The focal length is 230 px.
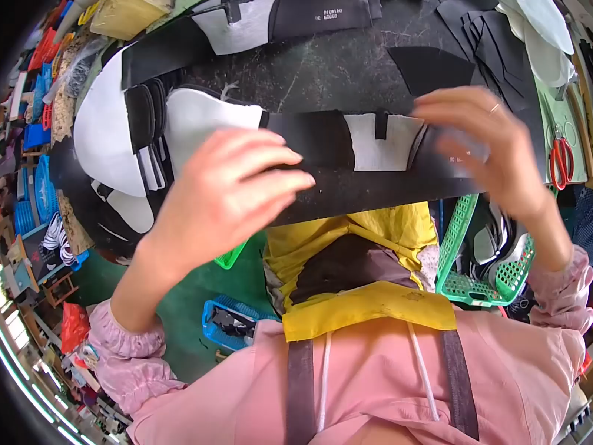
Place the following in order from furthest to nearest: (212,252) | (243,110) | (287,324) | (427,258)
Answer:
(427,258), (287,324), (243,110), (212,252)

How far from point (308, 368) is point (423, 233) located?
11.71 inches

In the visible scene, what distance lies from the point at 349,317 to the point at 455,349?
11.8cm

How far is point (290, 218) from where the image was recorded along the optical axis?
27.0 centimetres

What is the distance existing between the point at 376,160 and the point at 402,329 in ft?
0.615

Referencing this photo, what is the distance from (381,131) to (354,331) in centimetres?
22.4

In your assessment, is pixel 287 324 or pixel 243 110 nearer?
pixel 243 110

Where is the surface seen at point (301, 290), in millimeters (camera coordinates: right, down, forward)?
(7, 119, 387)

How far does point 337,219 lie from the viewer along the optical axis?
0.367m

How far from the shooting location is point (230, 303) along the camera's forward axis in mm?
1238

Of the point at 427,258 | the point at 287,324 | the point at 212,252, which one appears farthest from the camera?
the point at 427,258

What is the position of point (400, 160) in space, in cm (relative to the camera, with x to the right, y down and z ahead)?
(11.0, -6.8, 21.9)

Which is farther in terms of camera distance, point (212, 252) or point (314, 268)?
point (314, 268)

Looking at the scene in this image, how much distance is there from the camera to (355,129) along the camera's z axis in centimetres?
21.3

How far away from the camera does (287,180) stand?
0.175 m

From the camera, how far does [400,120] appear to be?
20.2cm

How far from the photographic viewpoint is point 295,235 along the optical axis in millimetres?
368

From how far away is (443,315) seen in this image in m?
0.196

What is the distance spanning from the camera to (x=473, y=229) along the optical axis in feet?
1.532

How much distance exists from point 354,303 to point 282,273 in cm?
20.6

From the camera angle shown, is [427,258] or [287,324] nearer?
[287,324]

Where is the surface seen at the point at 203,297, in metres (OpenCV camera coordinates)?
(-0.648, 0.504, 1.404)

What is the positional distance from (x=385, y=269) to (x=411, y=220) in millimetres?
90
